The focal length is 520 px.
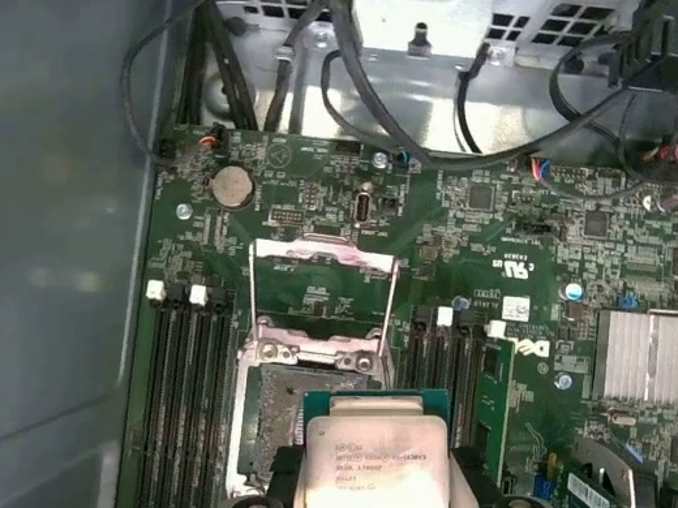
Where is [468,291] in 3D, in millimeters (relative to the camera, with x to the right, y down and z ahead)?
(64, 18, 253)

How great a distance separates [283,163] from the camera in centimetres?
26.1

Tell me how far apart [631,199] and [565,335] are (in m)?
0.076

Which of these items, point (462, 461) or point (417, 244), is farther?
point (417, 244)

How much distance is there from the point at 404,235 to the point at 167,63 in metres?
0.148

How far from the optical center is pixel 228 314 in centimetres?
25.3

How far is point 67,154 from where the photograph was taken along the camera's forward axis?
7.33 inches

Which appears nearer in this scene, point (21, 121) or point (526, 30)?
point (21, 121)

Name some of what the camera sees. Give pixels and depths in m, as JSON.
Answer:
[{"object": "cpu", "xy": [376, 489], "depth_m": 0.151}]

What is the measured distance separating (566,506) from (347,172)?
181 millimetres

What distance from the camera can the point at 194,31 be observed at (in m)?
0.279

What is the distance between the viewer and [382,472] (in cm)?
15.2

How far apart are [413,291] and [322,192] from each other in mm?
67

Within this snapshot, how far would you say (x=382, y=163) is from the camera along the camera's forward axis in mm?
258

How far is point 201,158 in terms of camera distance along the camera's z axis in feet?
0.861

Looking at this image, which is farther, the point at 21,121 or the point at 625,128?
the point at 625,128

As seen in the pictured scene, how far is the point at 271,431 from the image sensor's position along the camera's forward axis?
248 millimetres

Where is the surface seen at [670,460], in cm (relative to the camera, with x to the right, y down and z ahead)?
(16.1, 10.0, 24.3)
